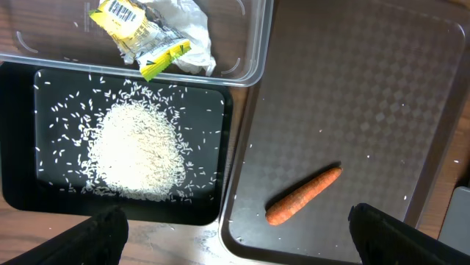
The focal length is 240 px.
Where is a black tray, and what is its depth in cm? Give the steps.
Position in the image: (356, 106)
Opposite edges: (247, 107), (445, 153)
Span in the image = √((445 − 247)² + (153 − 107)²) = 203 px
Actual span ≈ 30.7 cm
Distance = focal length × actual span ÷ span in the image = 240 × 30.7 ÷ 203 = 36.3 cm
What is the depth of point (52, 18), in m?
0.298
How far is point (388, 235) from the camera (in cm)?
6.9
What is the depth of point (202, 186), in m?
0.347
